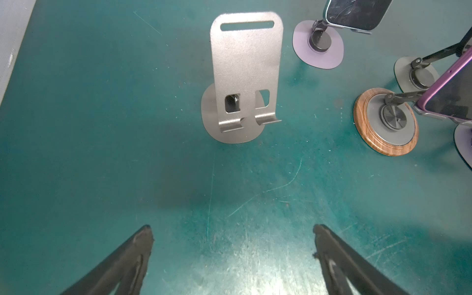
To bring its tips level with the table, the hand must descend 0.09 metres.
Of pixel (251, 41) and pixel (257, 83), pixel (251, 41) is higher.
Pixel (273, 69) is 0.08 metres above the table.
